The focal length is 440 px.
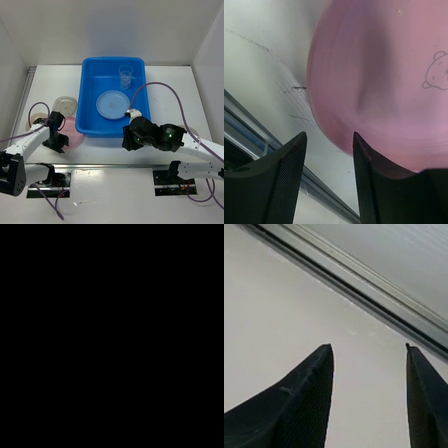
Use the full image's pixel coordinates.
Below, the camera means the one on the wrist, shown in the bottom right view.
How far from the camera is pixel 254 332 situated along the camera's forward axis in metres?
0.385

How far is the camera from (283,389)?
0.108 m

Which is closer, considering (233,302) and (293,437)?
(293,437)

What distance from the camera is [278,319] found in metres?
0.371

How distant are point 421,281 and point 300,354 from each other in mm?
121

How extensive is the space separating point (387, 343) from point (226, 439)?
0.858 feet

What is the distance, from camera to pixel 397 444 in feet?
1.163

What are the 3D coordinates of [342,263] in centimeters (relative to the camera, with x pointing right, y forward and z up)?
(0.5, 33.7, 5.6)

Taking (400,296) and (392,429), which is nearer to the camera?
(400,296)

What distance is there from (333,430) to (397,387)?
0.074m

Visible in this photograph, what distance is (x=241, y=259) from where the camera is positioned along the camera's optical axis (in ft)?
1.207

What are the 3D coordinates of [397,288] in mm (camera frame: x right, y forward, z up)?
(46, 323, 36)

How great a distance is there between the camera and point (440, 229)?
0.974 feet

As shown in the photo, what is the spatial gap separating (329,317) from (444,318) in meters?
0.090

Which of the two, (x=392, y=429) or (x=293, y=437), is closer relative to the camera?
(x=293, y=437)

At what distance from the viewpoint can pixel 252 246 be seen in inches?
14.11

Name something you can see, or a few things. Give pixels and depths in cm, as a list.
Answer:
- metal rail [353, 274]: 33.5 cm

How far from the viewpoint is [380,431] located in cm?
35.8
